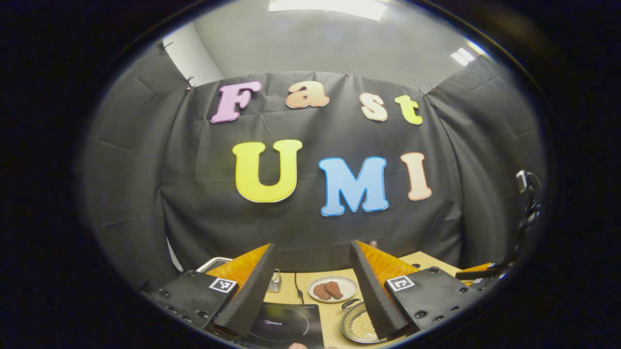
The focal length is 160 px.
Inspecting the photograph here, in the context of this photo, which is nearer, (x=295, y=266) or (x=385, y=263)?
(x=385, y=263)

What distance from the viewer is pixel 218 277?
0.216 ft

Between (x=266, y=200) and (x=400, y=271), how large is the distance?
2.086ft

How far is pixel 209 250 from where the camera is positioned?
0.633m

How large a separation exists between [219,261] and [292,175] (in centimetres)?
54.8

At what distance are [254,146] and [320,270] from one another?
78.9 centimetres

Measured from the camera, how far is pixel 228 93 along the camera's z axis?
2.482 feet

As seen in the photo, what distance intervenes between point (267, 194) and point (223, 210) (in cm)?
24.2

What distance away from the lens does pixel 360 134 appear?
74.5 centimetres

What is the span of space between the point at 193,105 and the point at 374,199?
125.6 centimetres

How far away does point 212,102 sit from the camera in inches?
28.23

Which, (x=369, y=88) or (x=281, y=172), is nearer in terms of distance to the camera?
(x=281, y=172)

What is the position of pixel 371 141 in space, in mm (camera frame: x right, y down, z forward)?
(325, -207, 742)

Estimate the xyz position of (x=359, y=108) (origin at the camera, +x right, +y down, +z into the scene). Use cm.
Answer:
(29.1, -44.5, 78.7)

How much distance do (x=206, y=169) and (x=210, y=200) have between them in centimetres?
17.6

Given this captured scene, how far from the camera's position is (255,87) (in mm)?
784

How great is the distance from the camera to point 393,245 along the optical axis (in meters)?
0.690

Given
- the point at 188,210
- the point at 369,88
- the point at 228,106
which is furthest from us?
the point at 369,88

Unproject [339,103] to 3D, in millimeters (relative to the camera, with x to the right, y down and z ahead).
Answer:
(170, -472, 782)

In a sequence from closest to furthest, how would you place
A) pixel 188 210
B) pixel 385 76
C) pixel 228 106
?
pixel 188 210
pixel 228 106
pixel 385 76

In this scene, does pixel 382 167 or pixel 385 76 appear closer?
pixel 382 167

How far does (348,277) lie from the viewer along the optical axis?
1.889 ft

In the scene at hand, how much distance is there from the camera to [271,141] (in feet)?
2.286
